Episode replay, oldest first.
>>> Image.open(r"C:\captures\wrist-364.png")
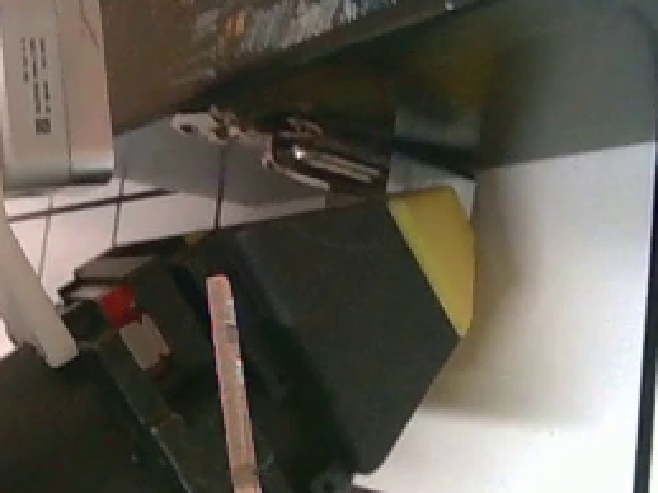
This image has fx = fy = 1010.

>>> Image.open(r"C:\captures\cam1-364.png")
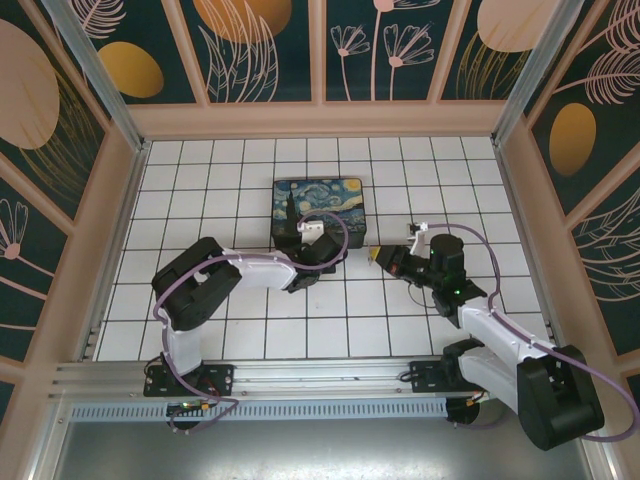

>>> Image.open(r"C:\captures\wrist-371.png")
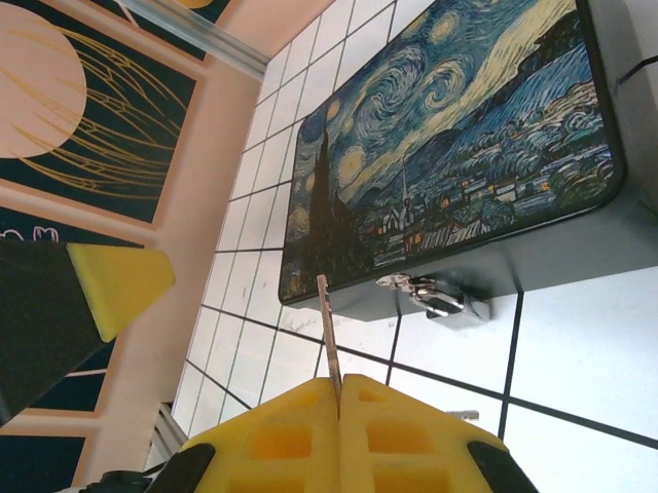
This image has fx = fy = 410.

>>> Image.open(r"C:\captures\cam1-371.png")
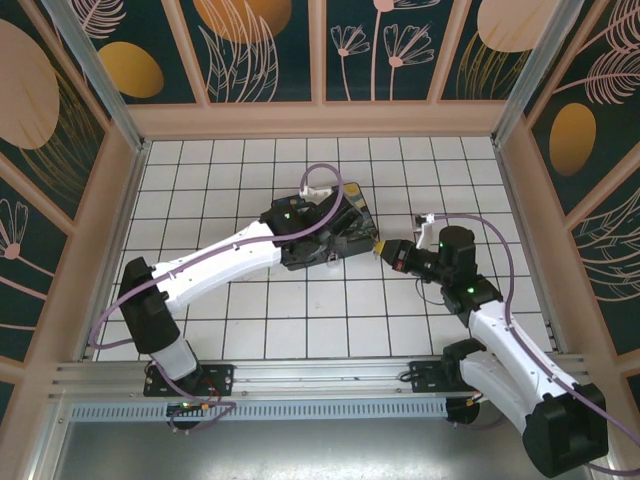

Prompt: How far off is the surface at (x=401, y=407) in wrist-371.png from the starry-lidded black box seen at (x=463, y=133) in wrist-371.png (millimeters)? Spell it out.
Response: One hundred seventy millimetres.

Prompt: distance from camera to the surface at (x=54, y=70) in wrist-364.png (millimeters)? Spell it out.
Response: Two hundred two millimetres.

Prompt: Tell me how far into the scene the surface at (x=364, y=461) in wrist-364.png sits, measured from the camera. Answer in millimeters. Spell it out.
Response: Two hundred eleven millimetres.

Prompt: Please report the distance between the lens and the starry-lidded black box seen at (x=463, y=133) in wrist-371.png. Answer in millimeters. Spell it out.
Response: Two hundred seven millimetres.

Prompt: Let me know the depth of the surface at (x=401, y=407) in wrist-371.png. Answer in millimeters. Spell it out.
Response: Seventy-four millimetres.

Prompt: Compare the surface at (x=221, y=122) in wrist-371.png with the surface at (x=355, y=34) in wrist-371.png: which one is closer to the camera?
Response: The surface at (x=355, y=34) in wrist-371.png.

